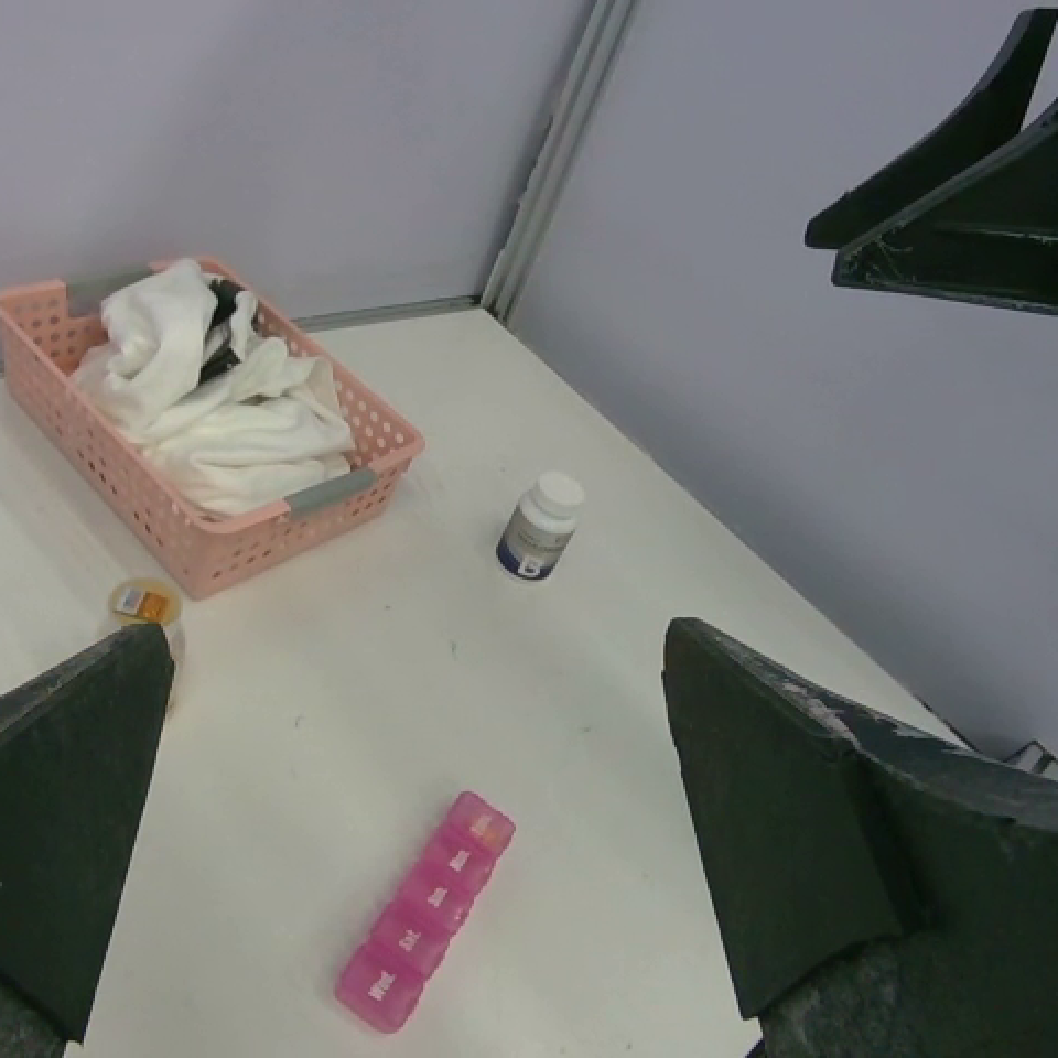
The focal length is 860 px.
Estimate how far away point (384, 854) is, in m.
0.507
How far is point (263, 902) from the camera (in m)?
0.467
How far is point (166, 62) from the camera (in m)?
0.643
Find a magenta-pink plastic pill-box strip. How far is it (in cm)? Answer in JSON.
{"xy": [380, 986], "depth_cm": 43.1}
